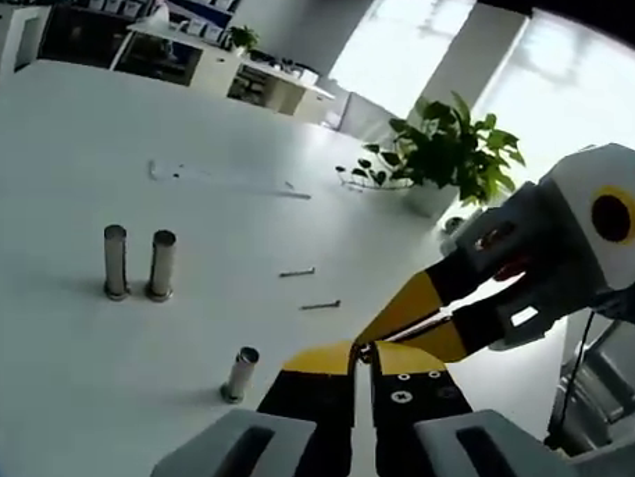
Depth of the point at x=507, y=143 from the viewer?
63.5 centimetres.
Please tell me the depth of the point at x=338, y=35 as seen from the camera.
382.9 centimetres.
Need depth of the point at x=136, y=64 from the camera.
277.0 centimetres.
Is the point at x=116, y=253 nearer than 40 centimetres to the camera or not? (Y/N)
Y.
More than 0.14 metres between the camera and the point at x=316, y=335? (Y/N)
Y.
